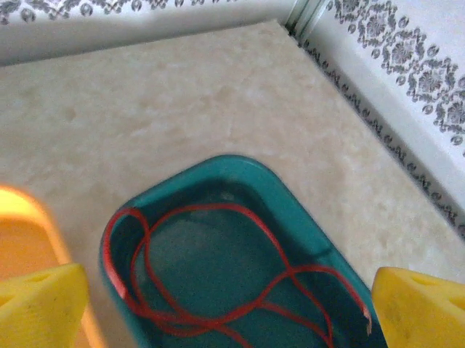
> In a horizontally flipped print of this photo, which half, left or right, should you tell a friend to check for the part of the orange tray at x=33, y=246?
right
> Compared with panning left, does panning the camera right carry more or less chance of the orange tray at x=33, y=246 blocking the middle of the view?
less
